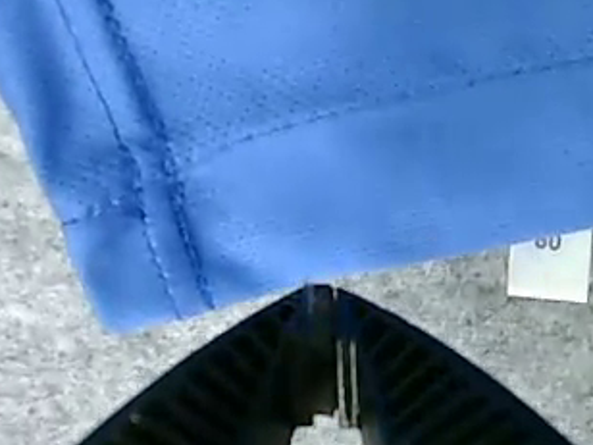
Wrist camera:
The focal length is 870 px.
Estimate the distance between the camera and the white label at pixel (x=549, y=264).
I'd say 159 millimetres.
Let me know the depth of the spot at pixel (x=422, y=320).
Maybe 169 millimetres.
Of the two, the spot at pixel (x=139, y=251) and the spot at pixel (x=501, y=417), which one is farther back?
Probably the spot at pixel (x=139, y=251).
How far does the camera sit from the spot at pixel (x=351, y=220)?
Roughly 144 millimetres.
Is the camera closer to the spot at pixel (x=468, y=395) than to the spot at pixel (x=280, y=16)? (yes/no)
Yes.
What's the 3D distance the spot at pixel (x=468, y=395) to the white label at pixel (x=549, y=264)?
approx 62 millimetres
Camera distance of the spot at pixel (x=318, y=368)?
123 millimetres from the camera.
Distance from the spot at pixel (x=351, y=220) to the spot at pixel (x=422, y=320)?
Just about 35 millimetres.
